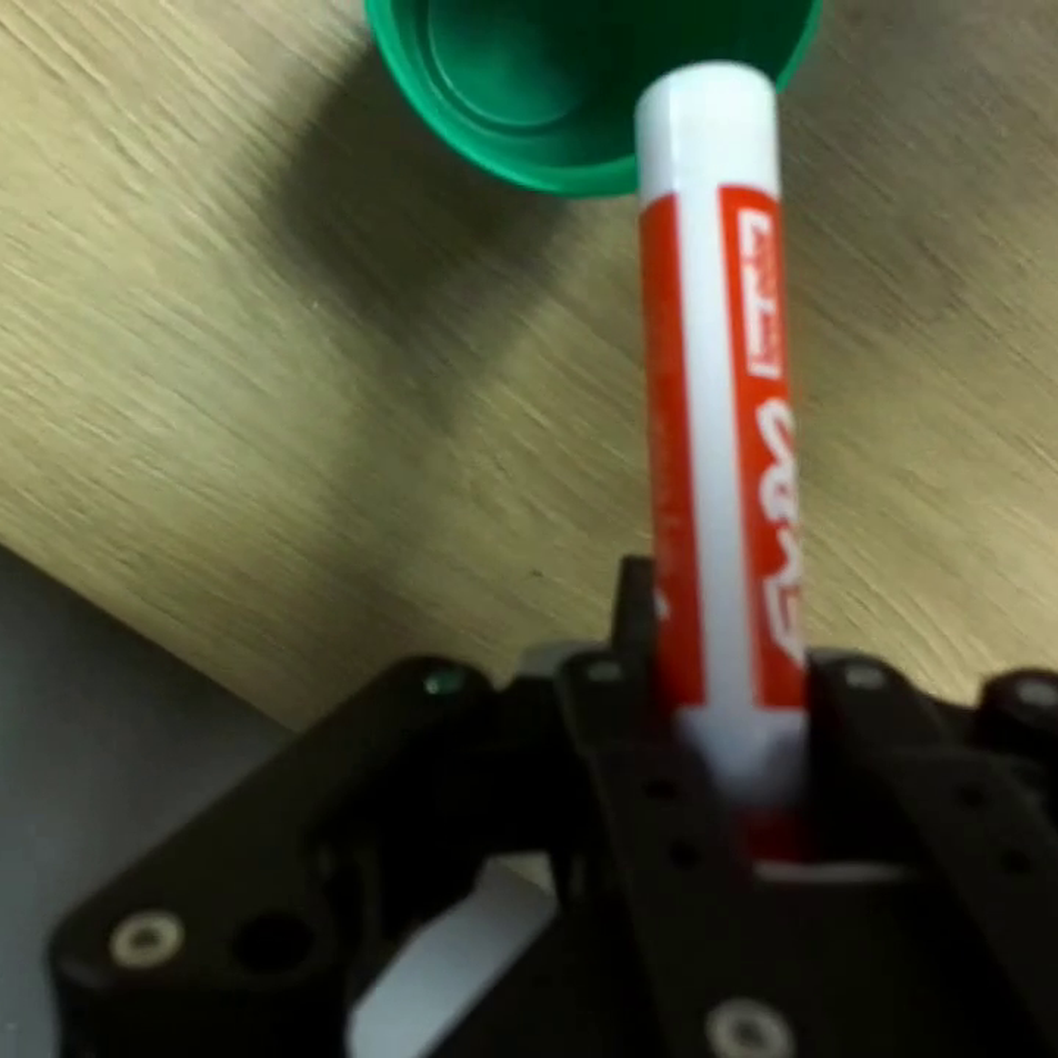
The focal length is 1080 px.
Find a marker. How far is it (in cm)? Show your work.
Pixel: (723, 472)
Edge pixels: (649, 446), (793, 441)
Size in the image = √((793 − 649)² + (446 − 441)²) = 144 px
Actual size ≈ 1.8 cm
Distance = focal length × actual size ÷ size in the image = 1080 × 1.8 ÷ 144 = 13.5 cm
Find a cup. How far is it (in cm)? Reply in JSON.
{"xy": [522, 71], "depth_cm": 26.3}
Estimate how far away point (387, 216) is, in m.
0.274
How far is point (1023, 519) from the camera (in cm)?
31.1
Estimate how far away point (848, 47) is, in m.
0.268
